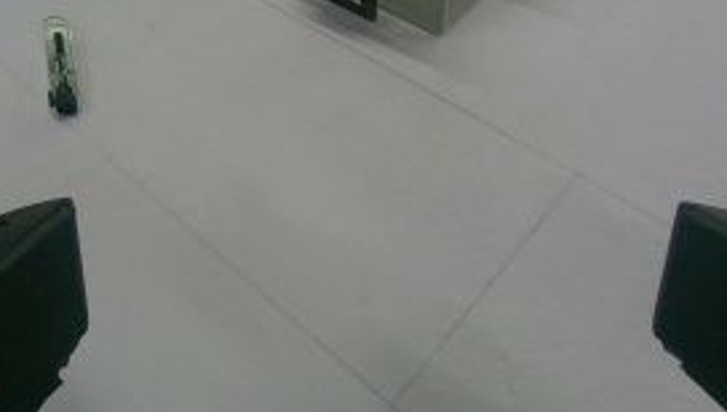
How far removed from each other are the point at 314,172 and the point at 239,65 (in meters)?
0.060

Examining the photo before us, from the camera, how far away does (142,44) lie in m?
0.232

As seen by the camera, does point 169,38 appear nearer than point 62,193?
No

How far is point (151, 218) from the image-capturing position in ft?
0.624

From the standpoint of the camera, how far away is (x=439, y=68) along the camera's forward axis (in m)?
0.215

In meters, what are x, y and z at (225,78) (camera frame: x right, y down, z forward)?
(-0.053, -0.049, 0.219)

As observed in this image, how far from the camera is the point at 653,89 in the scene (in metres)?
0.204

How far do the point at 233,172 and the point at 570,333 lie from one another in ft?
0.380

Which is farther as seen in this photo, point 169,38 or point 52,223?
point 169,38

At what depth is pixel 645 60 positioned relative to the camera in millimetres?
210

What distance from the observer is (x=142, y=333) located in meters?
0.171

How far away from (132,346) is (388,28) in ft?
0.484

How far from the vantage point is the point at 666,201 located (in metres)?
0.183

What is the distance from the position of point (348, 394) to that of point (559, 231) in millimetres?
79

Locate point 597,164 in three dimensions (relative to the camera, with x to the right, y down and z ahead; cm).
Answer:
(7.4, -1.3, 19.1)

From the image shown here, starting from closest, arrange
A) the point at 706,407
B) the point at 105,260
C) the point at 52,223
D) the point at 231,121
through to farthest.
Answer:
the point at 52,223
the point at 706,407
the point at 105,260
the point at 231,121

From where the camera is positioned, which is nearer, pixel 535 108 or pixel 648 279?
pixel 648 279

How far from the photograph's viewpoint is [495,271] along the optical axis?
17.5 cm

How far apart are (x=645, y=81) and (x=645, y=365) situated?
0.324ft

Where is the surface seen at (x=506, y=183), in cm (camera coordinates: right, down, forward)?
(4.5, -0.7, 18.9)

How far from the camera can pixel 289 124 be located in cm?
20.6

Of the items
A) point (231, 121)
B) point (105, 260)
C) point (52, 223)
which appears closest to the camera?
point (52, 223)

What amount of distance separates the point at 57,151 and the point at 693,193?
8.48 inches
